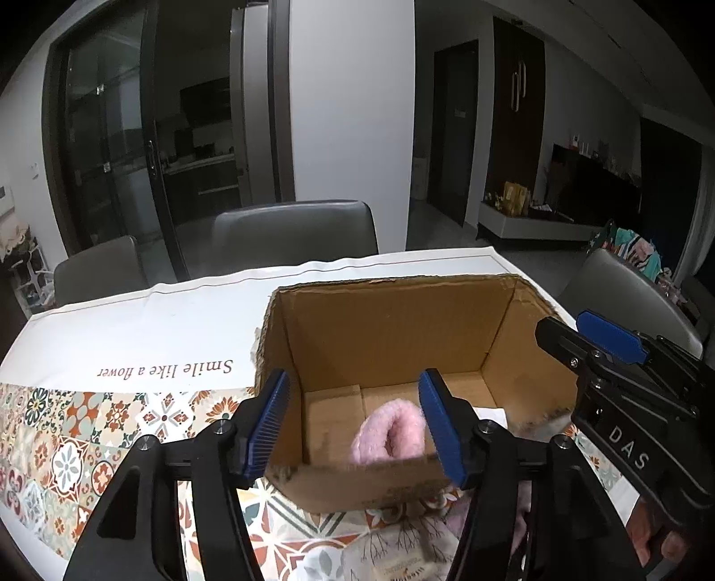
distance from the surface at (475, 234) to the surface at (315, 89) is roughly 205.2 cm
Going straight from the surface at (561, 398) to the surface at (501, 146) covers 255.4 cm.
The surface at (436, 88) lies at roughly 245.3 cm from the camera.
